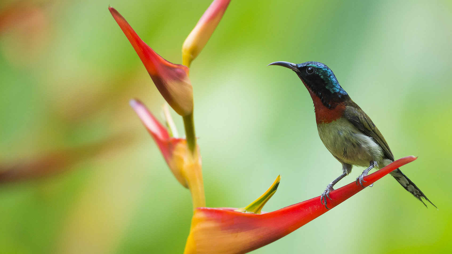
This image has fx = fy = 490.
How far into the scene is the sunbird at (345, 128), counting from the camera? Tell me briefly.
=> Depth: 21.8cm.
